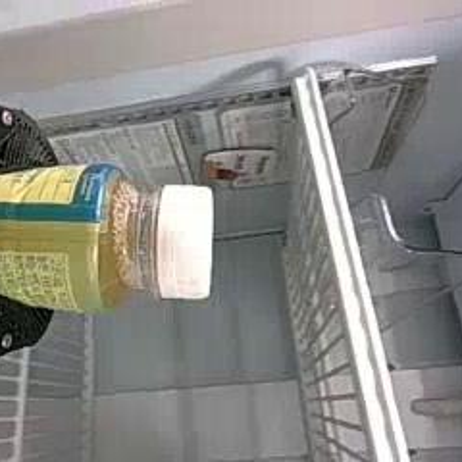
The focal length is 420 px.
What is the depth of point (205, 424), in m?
0.511
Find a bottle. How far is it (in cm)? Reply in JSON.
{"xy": [56, 237], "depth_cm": 13.4}
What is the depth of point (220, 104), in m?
0.331
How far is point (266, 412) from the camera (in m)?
0.502
